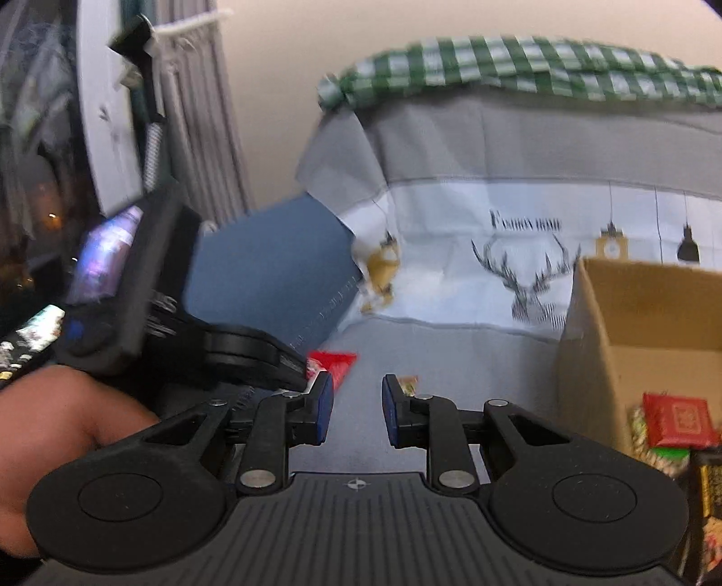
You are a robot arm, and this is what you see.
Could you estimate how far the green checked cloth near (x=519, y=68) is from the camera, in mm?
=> about 403 mm
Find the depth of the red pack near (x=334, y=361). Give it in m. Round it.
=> about 0.40 m
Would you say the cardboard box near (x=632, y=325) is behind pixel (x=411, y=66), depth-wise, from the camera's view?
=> nope
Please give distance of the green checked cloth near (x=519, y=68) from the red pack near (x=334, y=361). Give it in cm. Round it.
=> about 54 cm
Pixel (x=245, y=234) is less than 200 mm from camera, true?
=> nope
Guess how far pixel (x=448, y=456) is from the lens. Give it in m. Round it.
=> about 0.06 m
